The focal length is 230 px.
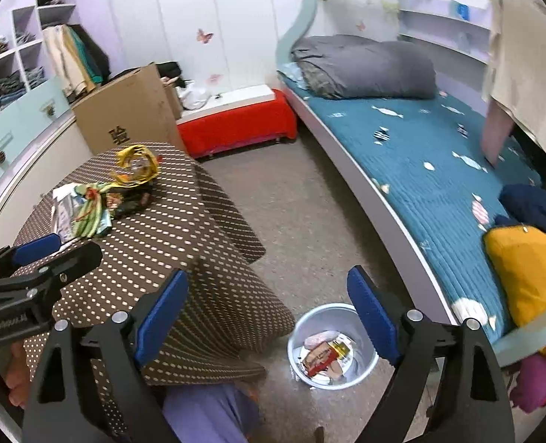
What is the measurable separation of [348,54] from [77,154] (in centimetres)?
157.6

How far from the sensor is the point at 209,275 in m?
0.26

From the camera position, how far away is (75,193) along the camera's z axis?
27.9 cm

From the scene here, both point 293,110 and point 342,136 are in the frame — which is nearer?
point 342,136

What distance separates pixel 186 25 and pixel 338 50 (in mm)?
1052

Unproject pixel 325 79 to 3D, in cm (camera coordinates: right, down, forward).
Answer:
(28.0, -73.6, 100.8)

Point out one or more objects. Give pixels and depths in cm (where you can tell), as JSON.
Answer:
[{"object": "cardboard box", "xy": [128, 112], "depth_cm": 86.5}, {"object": "bed", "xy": [414, 156], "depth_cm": 70.6}, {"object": "yellow cushion", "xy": [526, 268]}, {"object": "red bench", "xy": [237, 127], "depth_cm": 142.7}, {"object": "yellow bag", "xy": [136, 164]}, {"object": "white bin", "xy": [332, 346], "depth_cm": 68.2}]

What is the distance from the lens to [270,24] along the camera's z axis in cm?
119.2

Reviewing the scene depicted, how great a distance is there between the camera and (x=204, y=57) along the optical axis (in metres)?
1.29

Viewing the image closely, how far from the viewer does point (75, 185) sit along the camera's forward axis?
11.85 inches

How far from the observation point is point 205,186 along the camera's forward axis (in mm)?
385

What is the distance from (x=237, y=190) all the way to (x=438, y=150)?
1.08 meters

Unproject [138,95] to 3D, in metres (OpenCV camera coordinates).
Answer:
(-0.634, -0.584, 0.826)

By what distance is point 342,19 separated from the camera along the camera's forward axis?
118.8 cm

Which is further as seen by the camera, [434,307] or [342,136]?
[342,136]

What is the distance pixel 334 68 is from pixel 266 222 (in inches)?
35.45

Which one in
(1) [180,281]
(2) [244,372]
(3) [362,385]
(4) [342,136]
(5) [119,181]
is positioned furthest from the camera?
(4) [342,136]

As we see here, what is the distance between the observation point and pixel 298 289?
0.91 m
